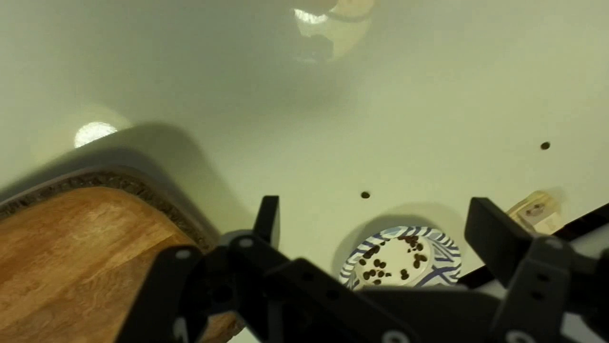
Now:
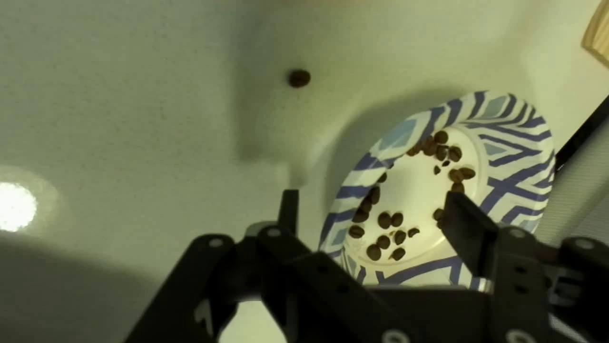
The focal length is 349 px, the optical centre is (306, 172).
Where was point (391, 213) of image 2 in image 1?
[381, 261]
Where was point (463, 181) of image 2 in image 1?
[420, 261]
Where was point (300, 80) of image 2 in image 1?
[365, 196]
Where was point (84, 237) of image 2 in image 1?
hidden
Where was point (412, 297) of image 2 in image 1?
on the gripper
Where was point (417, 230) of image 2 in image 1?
[390, 275]
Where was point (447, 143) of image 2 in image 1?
[417, 241]
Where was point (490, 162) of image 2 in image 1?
[435, 257]
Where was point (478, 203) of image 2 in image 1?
[424, 275]
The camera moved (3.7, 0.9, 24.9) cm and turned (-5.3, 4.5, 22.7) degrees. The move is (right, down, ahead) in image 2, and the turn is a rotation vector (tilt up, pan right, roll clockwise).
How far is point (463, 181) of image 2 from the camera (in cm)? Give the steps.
In image 1: (420, 261)
Lens distortion: small
Without the rotation = (420, 261) rotated by (5.3, -4.5, -22.7) degrees = (408, 183)
Parallax in x = 408 - 463 = -55 px
Pixels from centre = 408 - 306 = 102 px
Depth = (focal length × move right - pixels from centre × move ahead) / parallax = (349 × 3.7 - 102 × 24.9) / (-55) = (1291.3 - 2539.8) / (-55) = -1248.5 / (-55) = 22.7 cm
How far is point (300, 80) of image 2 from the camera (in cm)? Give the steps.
In image 1: (365, 196)
Lens distortion: small
Without the rotation = (365, 196) rotated by (5.3, -4.5, -22.7) degrees = (336, 145)
Parallax in y = 145 - 80 = 65 px
Pixels from centre = 145 - 172 = -27 px
Depth = (focal length × move down - pixels from centre × move ahead) / parallax = (349 × 0.9 - (-27) × 24.9) / 65 = (314.1 - (-672.3)) / 65 = 986.4 / 65 = 15.2 cm
